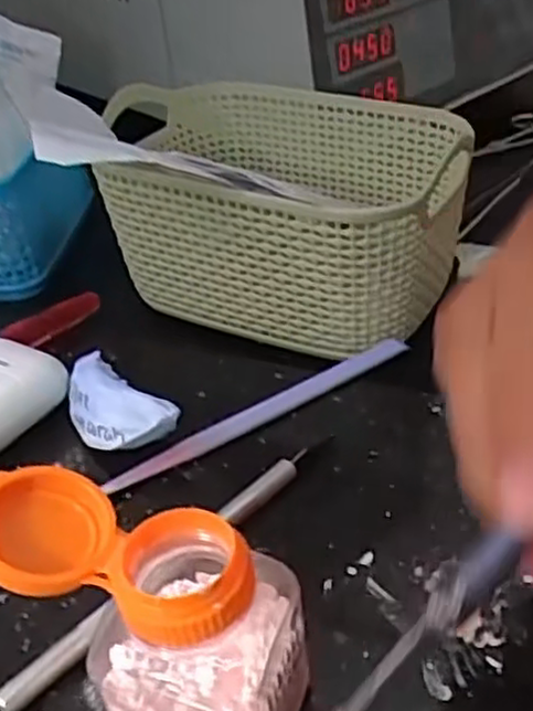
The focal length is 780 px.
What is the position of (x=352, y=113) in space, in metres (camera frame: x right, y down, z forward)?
(0.046, -0.121, 0.405)

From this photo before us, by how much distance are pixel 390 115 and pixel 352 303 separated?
11.8 centimetres

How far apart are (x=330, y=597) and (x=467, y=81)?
431mm

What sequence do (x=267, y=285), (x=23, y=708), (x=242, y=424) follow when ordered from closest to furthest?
(x=23, y=708)
(x=242, y=424)
(x=267, y=285)

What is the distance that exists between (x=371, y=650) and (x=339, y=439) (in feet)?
0.30

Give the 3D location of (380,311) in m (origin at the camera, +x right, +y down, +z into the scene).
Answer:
(0.050, -0.018, 0.336)

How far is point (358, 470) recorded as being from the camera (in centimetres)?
27.8

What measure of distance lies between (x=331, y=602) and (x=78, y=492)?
90 millimetres

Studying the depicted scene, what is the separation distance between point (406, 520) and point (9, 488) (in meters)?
0.13

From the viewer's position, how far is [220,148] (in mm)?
458

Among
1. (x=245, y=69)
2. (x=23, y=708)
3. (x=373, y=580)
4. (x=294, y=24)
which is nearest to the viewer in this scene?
(x=23, y=708)

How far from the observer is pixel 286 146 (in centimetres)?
44.1

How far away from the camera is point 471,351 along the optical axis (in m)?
0.14

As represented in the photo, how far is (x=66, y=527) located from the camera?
182mm

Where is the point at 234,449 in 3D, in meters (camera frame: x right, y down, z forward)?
(-0.011, 0.036, 0.292)

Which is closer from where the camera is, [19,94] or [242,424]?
[242,424]

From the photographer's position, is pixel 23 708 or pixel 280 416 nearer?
pixel 23 708

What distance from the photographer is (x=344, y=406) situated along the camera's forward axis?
30.8 centimetres

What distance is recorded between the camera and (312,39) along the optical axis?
1.503 feet

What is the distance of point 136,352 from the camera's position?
0.36 meters

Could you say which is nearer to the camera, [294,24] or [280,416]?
[280,416]

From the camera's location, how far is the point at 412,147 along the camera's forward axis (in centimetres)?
39.9

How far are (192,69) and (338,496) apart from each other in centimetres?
37.5
